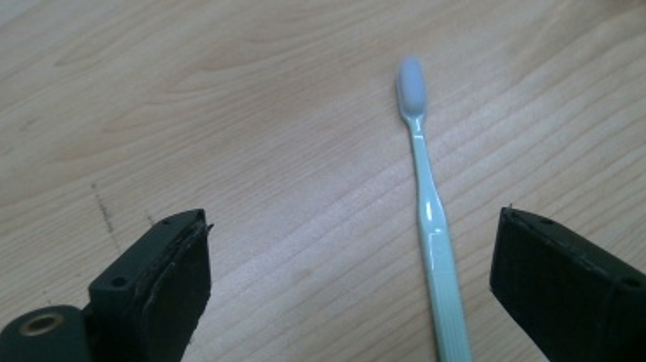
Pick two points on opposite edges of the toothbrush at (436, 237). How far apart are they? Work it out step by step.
True size ~ 1.3 cm
Edges: (419, 241), (448, 236)
Size in the image = sqrt((448 - 419)**2 + (241 - 236)**2) = 29 px
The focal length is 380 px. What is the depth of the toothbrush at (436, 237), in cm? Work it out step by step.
Distance from the camera = focal length * true size / size in the image = 380 * 1.3 / 29 = 17.0 cm
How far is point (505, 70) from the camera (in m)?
0.189
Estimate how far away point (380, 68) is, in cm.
19.6
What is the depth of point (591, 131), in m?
0.178
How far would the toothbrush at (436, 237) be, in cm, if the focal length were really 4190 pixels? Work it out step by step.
Distance from the camera = focal length * true size / size in the image = 4190 * 1.3 / 29 = 187.8 cm
